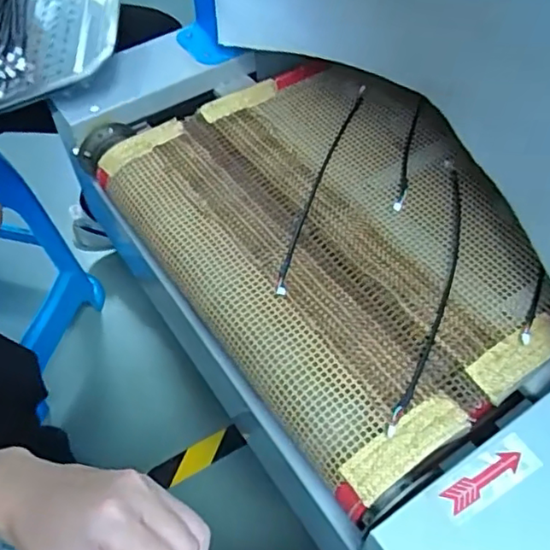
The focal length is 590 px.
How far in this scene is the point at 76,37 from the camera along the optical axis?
2.069 ft

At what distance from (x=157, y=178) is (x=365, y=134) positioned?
0.204 m

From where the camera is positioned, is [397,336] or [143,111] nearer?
[397,336]

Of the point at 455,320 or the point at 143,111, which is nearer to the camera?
the point at 455,320

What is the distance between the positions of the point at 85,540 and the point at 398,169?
1.328 ft

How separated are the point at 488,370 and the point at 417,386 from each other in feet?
0.175

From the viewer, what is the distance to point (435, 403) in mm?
399

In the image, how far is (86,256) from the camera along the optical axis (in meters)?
1.170

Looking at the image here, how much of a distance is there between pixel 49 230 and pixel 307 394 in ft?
2.466

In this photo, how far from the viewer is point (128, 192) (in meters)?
0.537

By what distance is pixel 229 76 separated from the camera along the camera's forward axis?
63.9 cm

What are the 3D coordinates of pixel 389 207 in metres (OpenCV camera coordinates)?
(0.099, -0.058, 0.508)

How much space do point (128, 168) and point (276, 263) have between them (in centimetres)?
17.9

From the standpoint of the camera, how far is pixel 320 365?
422 mm

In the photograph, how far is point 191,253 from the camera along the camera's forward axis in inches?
19.37

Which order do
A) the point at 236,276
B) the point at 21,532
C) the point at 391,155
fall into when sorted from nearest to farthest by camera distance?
the point at 21,532, the point at 236,276, the point at 391,155

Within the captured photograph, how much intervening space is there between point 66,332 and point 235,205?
0.710 meters

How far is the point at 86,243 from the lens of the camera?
1163 millimetres

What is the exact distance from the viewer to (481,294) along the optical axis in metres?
0.456

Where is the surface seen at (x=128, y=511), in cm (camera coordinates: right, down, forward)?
(-6.8, 11.1, 27.3)

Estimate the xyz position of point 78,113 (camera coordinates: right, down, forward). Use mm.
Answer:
(-194, -159, 579)

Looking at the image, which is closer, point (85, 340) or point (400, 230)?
point (400, 230)

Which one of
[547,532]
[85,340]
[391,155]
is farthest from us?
[85,340]
